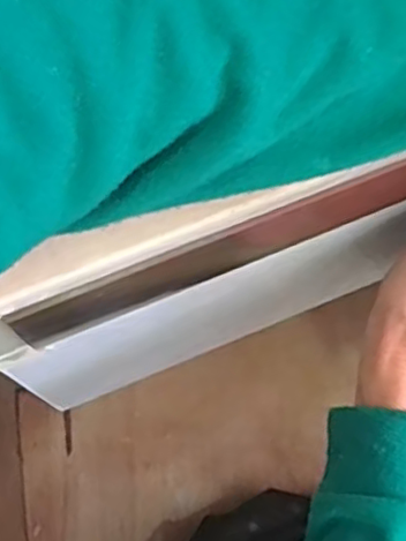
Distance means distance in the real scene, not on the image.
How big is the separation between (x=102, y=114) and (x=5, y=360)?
0.643ft

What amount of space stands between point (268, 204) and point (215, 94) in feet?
0.385

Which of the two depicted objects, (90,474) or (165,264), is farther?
(90,474)

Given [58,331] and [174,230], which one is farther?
[58,331]

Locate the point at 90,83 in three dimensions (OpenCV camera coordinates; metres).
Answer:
(-0.021, -0.035, 0.130)

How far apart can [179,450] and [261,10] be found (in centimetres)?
66.8

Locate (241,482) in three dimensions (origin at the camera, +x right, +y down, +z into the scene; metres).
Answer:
(0.039, 0.216, 0.748)

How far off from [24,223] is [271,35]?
6.7 centimetres

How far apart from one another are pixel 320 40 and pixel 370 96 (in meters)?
0.032

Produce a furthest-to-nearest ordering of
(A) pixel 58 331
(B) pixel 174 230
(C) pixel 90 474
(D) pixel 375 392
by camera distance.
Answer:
(C) pixel 90 474, (D) pixel 375 392, (A) pixel 58 331, (B) pixel 174 230

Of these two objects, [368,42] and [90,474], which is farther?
[90,474]

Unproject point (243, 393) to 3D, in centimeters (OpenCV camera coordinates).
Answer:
(4.2, 13.0, 76.9)

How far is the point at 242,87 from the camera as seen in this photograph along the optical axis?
14.8 centimetres

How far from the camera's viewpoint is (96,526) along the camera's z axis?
73.5 centimetres

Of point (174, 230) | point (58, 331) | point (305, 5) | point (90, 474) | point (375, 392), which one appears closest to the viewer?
point (305, 5)

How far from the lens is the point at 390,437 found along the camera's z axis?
0.324 m

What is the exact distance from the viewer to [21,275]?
0.242 metres

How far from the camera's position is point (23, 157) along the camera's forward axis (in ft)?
0.454

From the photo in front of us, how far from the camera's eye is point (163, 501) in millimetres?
746

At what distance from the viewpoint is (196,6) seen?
0.132m

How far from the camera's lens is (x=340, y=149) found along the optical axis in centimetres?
18.5

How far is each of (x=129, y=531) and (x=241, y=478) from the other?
12.5cm

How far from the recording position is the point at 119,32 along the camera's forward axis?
0.127 metres
